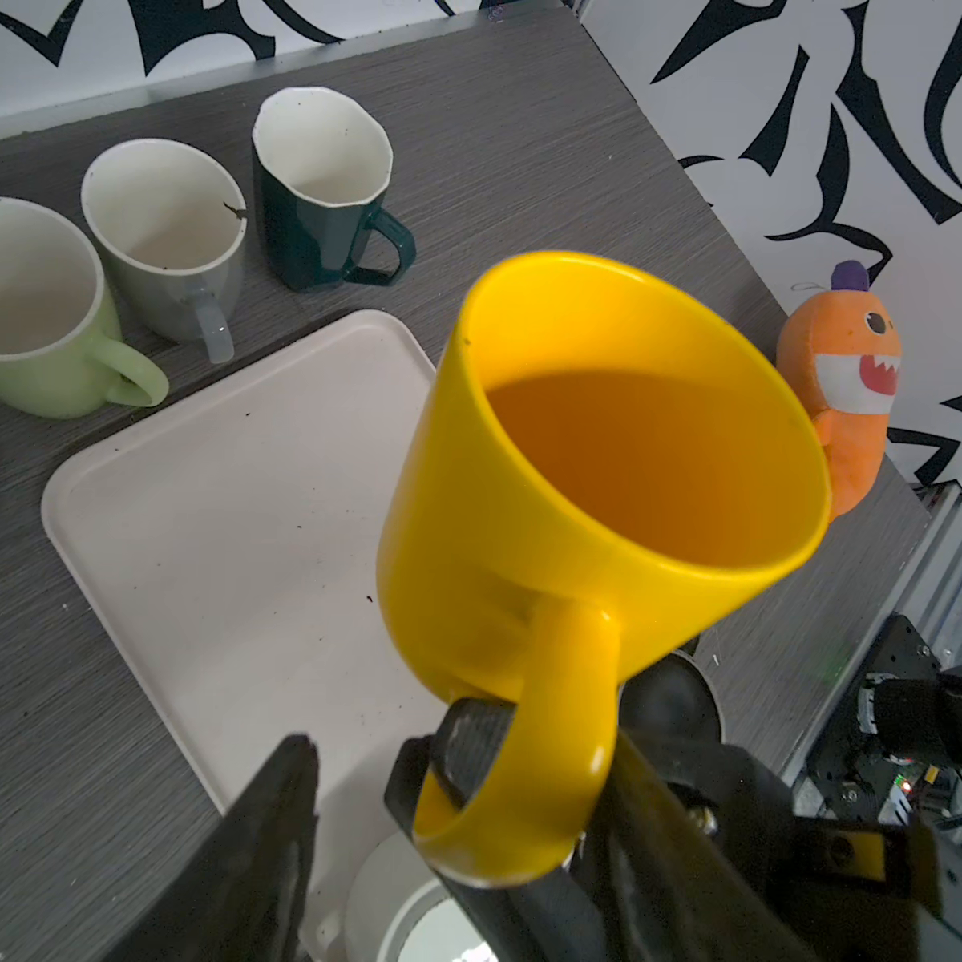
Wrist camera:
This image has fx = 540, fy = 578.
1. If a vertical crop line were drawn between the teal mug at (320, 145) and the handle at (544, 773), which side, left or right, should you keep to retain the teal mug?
left
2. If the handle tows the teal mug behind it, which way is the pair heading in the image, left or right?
right
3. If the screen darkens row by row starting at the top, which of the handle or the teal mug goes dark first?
the teal mug
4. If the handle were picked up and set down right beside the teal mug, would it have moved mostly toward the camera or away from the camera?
away from the camera
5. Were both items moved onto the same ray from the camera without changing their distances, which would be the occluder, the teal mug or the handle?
the handle
